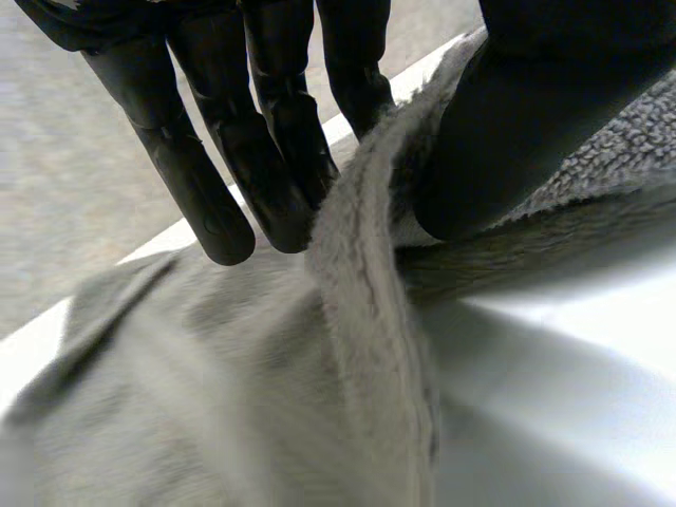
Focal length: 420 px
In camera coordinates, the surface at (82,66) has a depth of 19.7 in.
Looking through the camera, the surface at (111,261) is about 21.4 in away.
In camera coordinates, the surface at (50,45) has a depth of 19.0 in.
